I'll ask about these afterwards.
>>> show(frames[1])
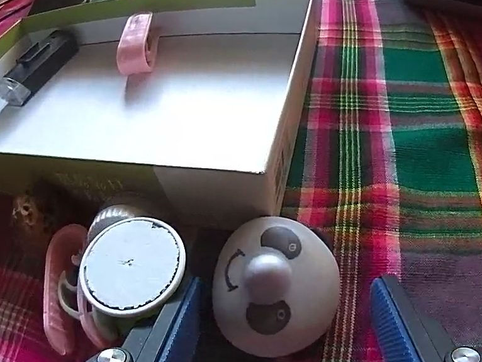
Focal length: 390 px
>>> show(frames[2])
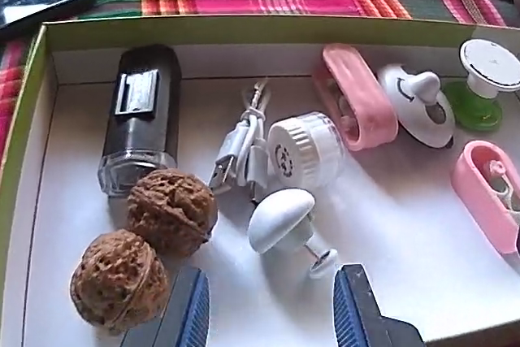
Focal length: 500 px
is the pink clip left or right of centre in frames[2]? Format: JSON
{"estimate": "right"}

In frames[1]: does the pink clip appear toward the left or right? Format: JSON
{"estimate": "left"}

